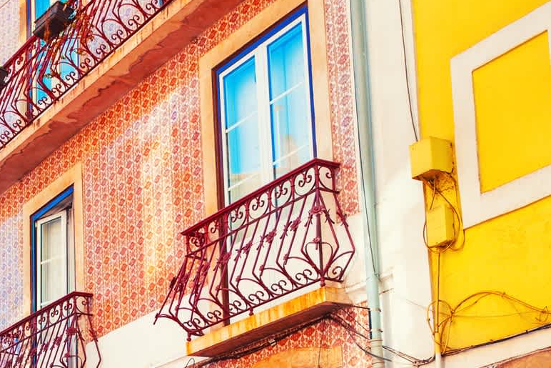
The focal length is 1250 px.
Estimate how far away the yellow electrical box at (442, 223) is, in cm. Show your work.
Opposite edges: (442, 202), (442, 248)
Real size ≈ 30.4 cm
Size in pixels = 248 - 202 = 46 px
Distance = focal length × real size / size in pixels = 1250 × 30.4 / 46 = 826.1 cm
